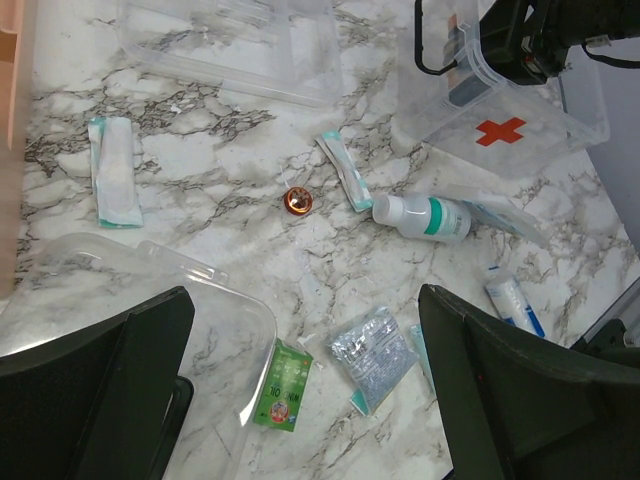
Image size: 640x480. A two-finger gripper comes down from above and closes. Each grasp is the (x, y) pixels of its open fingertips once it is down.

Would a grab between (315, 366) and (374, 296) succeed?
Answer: No

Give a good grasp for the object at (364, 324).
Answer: [[340, 322], [405, 381]]

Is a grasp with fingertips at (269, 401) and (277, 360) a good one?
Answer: No

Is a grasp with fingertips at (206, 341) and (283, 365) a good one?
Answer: No

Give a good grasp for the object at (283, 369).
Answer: [[245, 371], [308, 390]]

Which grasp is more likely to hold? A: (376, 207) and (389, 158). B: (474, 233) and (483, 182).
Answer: B

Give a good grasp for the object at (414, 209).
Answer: [[471, 179], [474, 224]]

